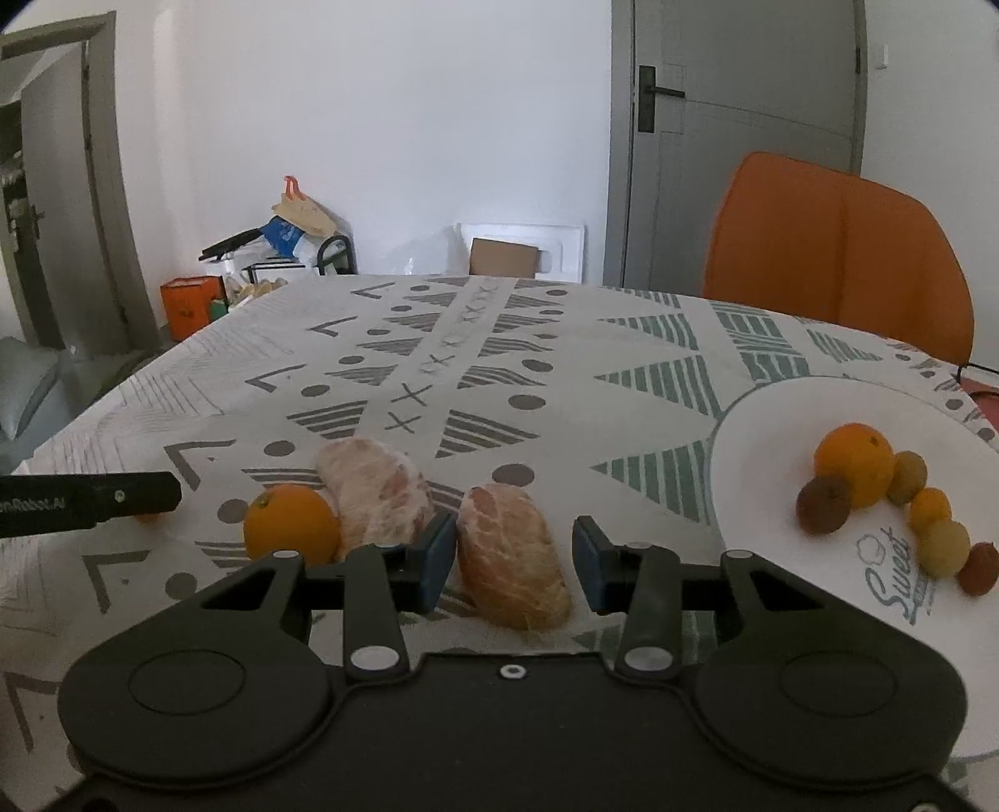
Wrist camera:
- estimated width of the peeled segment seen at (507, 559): 0.033 meters
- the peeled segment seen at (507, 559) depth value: 0.146 meters
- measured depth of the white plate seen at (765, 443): 0.187 meters
